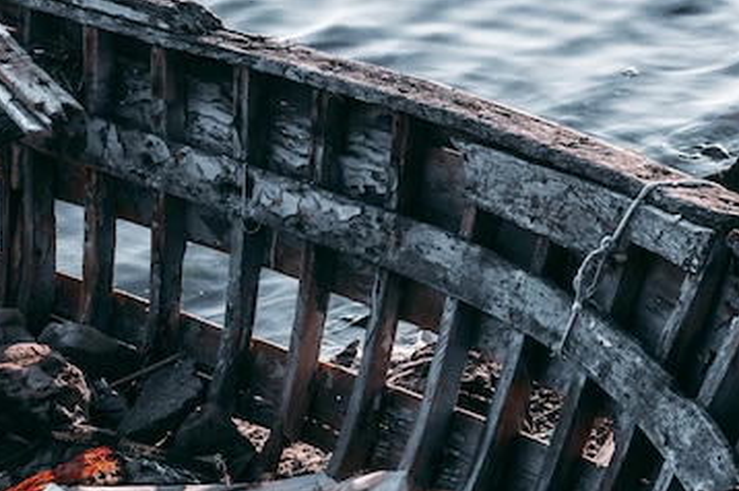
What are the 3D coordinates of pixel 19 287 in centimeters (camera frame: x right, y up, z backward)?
(-155, -19, -750)

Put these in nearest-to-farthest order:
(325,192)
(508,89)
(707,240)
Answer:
(707,240), (325,192), (508,89)

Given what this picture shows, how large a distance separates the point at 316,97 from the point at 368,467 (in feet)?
4.69

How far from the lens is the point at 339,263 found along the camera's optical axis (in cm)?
665

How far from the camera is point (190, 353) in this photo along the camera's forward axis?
7205mm

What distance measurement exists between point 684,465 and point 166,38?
2.85 meters

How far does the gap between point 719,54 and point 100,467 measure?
9.10 m

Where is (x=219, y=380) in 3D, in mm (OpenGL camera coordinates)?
(-605, -548, -6881)

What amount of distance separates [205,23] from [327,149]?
776 mm

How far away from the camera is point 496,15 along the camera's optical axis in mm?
14888

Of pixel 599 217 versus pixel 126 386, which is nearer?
pixel 599 217

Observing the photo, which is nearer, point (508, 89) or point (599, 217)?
point (599, 217)

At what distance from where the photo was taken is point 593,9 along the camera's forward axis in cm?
1511

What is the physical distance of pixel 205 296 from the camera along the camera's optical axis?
36.3 feet

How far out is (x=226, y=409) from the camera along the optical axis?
6.88 m

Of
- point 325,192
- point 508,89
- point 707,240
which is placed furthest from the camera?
point 508,89

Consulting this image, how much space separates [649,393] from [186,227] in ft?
8.24

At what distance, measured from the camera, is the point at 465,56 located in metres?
14.1

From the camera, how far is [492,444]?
595 cm

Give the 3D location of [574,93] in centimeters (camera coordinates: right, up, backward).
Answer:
(161, 119, -1352)

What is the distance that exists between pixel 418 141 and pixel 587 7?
30.4 feet

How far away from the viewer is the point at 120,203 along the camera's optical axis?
23.9 ft

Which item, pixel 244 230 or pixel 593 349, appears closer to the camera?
pixel 593 349
